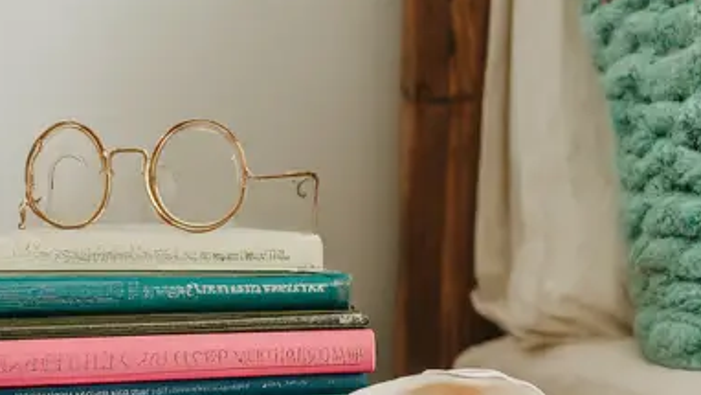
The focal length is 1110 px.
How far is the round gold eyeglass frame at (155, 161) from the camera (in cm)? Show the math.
Edge pixels: (23, 176), (318, 176)
True size ≈ 21.8 cm
Apparent size = 318 - 23 = 295 px
Depth = focal length · true size / apparent size = 1110 · 21.8 / 295 = 82.0 cm
